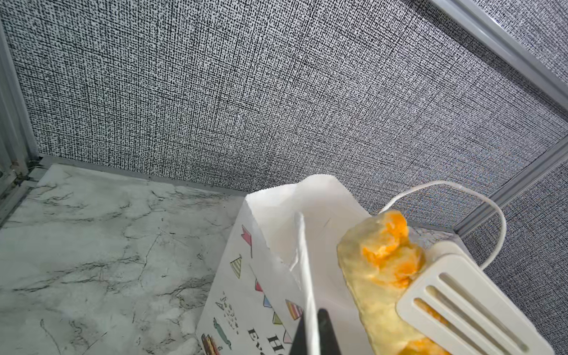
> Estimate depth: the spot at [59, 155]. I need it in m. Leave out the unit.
0.47
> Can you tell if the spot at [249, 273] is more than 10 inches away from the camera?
No.
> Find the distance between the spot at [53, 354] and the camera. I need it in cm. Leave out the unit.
29
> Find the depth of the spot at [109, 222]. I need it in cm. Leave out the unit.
41
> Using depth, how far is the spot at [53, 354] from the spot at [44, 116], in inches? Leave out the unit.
13
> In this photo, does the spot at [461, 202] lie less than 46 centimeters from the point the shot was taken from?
No.
